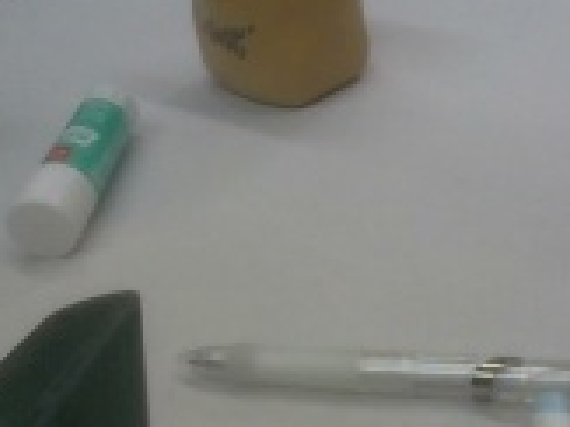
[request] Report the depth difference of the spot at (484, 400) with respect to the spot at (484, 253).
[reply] -5 cm
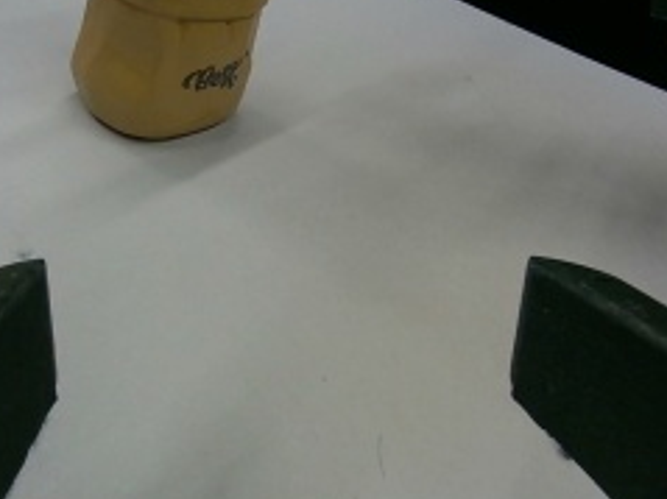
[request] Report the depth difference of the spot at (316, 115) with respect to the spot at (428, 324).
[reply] 10 cm
